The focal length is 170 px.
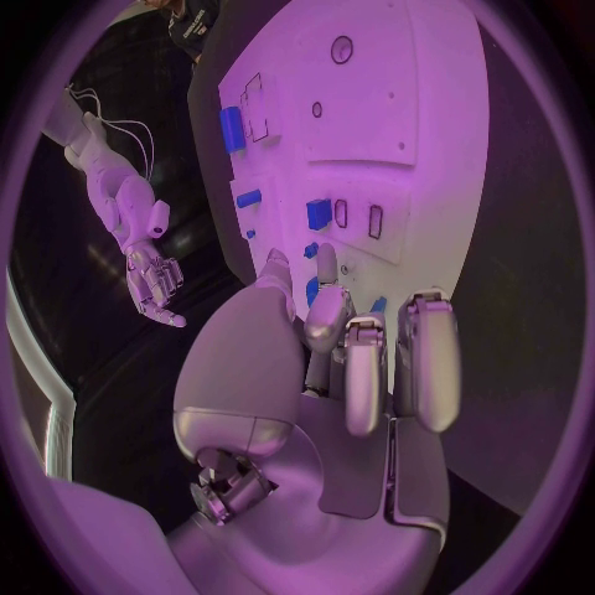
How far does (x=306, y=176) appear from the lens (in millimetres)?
170

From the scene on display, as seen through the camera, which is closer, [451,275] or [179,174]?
[451,275]

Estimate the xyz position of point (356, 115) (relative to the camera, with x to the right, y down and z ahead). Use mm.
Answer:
(44, -116, 99)

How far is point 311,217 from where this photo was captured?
0.15 metres

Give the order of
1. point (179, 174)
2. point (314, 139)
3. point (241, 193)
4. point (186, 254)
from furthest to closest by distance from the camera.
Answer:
point (186, 254) > point (179, 174) > point (241, 193) > point (314, 139)

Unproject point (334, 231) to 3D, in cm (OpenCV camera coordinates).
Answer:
(3.6, -5.8, 17.3)

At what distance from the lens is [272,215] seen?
0.24m

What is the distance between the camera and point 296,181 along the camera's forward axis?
0.601 ft

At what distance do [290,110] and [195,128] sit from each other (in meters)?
0.45

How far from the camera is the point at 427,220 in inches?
4.11

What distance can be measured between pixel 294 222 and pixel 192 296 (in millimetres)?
1048

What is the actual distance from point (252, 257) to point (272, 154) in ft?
0.71

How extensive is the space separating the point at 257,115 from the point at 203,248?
1063 mm

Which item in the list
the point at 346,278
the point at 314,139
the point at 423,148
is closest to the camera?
the point at 423,148

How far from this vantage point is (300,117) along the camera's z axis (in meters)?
0.13

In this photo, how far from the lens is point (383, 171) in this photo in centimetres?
11.2

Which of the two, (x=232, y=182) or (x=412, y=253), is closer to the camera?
(x=412, y=253)

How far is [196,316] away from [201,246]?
404 millimetres

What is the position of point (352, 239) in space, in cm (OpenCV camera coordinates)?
(5.2, -4.7, 16.1)

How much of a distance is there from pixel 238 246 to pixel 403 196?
405 mm

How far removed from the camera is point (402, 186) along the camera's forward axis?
10.7 centimetres

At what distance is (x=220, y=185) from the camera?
363 mm

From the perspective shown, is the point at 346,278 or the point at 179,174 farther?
the point at 179,174
